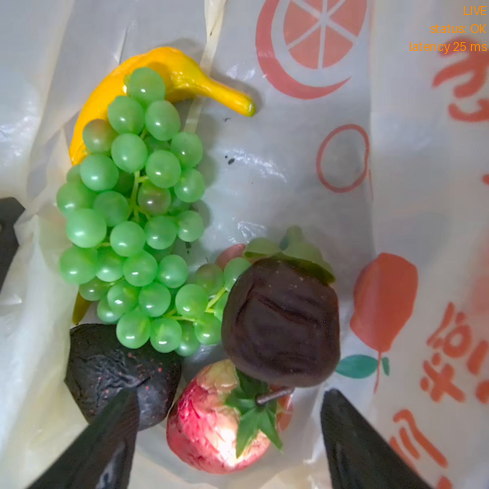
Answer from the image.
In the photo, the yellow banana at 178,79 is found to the left of the gripper.
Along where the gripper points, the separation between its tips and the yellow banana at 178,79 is 12 cm.
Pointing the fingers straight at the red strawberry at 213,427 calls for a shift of 1 cm left and 5 cm down.
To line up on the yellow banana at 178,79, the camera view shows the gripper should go up.
